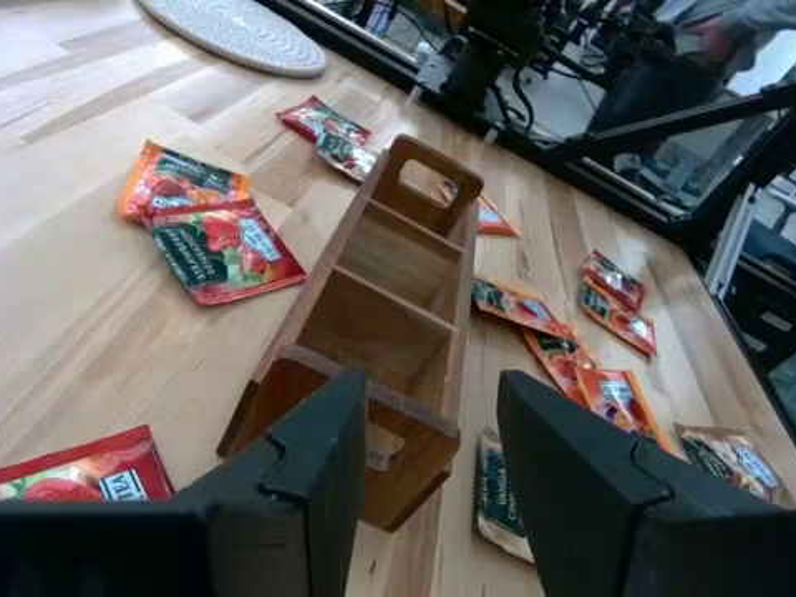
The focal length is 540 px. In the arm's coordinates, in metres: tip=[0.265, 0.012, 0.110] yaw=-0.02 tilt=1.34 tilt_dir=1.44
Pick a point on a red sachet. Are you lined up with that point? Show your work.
Red sachet: at (105, 471)
Where the gripper would land if lowered straight down: below the image
Gap right in the image ≈ -0.068 m
Gap up in the image ≈ 0.039 m
Image right, in the arm's axes = (cos(yaw), sin(yaw)) = (cos(-0.02), sin(-0.02)) = (1.000, -0.020)
Image up, in the arm's axes = (-sin(yaw), cos(yaw)) = (0.020, 1.000)
Move = gap right × image right + gap up × image up = -0.068 × (1.000, -0.020) + 0.039 × (0.020, 1.000) = (-0.067, 0.040) m
New position = tip + move = (0.265, 0.012) + (-0.067, 0.040) = (0.198, 0.052) m
Length of the move = √((-0.067)² + 0.040²) = 0.078 m
Lined up (within 0.02 m)? 0.078 ≥ 0.02, so no
